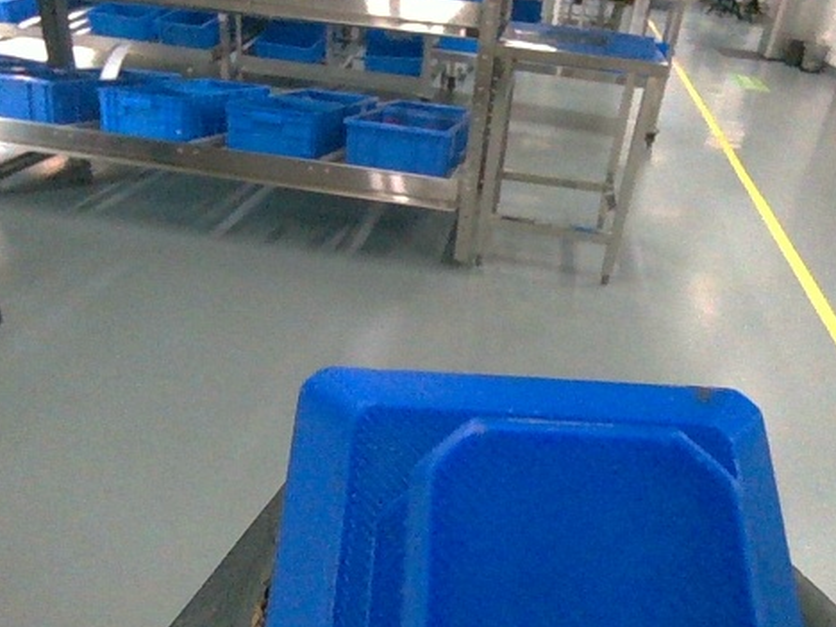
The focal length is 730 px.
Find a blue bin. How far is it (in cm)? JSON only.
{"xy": [404, 136], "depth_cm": 232.9}
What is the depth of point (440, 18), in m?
2.11
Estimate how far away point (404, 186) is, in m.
2.39
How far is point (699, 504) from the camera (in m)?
0.07
